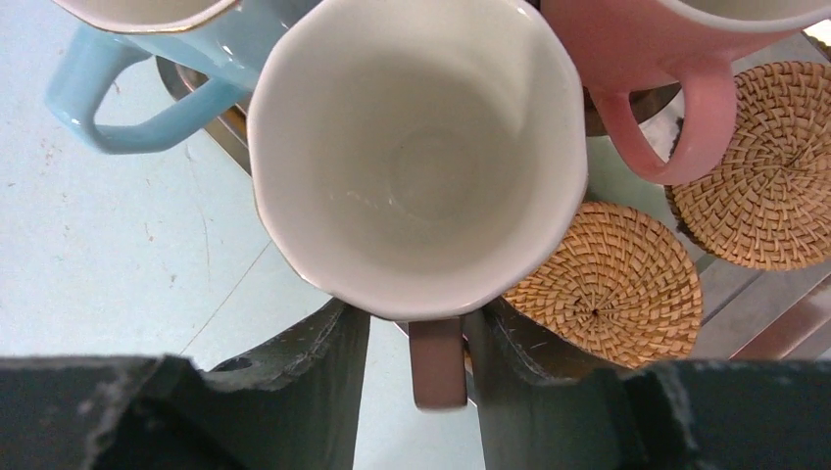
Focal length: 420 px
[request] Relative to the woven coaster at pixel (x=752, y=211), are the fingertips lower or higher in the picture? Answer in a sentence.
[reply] In the picture, the fingertips appear lower than the woven coaster at pixel (x=752, y=211).
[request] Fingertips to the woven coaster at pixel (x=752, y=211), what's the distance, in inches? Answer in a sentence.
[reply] Right now, the woven coaster at pixel (x=752, y=211) is 6.8 inches from the gripper tips.
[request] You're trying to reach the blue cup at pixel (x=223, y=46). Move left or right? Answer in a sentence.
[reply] In the photo, the blue cup at pixel (x=223, y=46) is found to the left of the gripper.
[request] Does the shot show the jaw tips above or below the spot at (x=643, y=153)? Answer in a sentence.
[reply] In the shot, the jaw tips are below the spot at (x=643, y=153).
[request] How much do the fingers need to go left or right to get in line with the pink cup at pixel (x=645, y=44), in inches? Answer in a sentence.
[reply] The lateral shift required before the jaws line up with the pink cup at pixel (x=645, y=44) is 2.6 inches right.
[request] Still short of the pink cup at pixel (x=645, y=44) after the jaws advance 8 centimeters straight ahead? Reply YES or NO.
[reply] NO
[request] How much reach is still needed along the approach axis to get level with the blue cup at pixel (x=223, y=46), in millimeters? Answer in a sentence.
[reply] The gripper's remaining advance to be level with the blue cup at pixel (x=223, y=46) is 34 millimeters.
